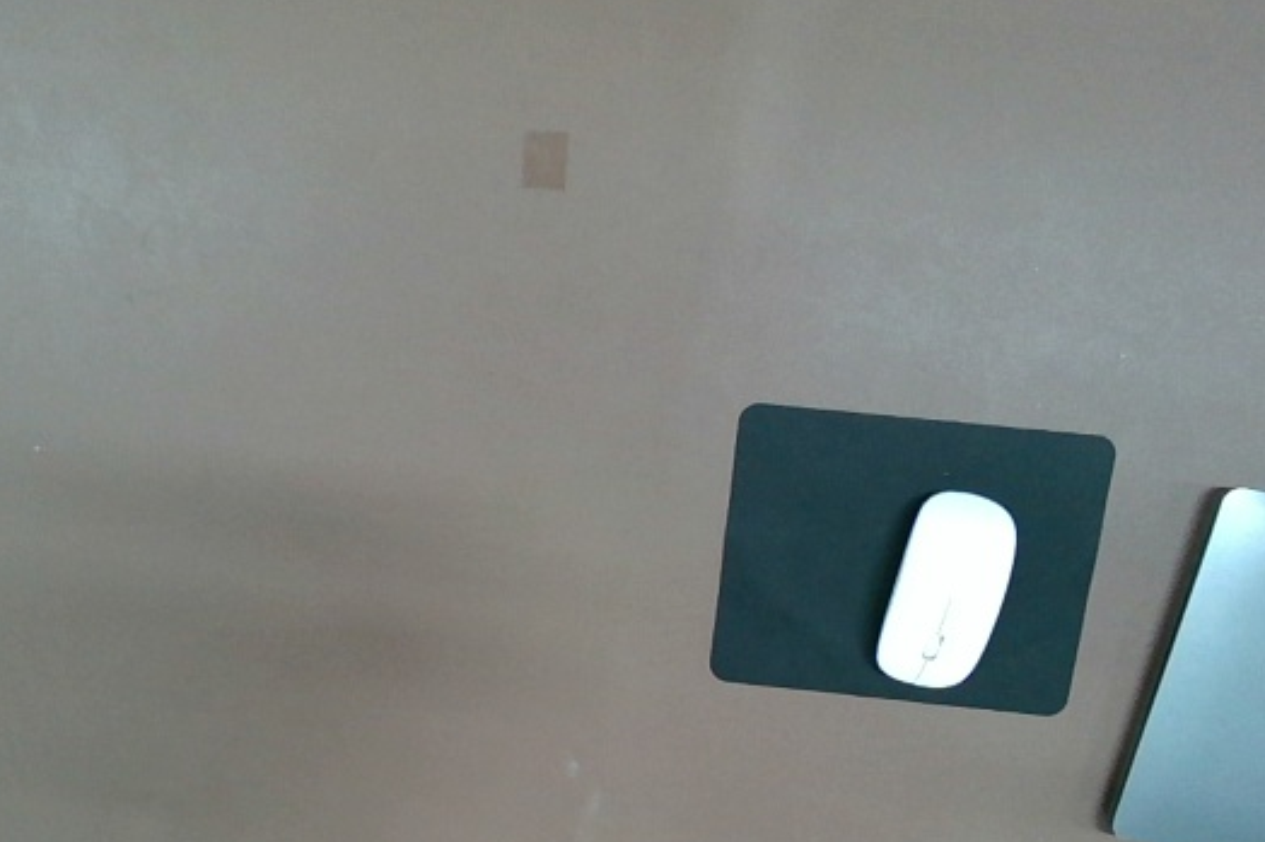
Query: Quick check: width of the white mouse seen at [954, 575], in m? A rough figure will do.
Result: 0.06 metres
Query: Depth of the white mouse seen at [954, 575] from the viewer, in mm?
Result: 509 millimetres
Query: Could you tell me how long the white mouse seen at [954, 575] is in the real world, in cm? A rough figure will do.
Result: 11 centimetres
